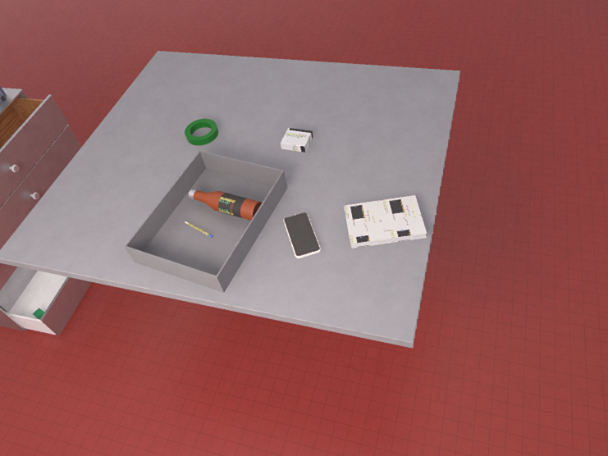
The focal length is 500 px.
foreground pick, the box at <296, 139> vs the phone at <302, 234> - The phone.
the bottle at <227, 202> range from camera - 147 centimetres.
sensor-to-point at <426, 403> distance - 183 centimetres.
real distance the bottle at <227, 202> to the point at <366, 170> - 44 centimetres.
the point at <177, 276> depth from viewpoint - 140 centimetres.
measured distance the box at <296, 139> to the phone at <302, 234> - 38 centimetres.
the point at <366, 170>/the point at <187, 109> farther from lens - The point at <187, 109>.
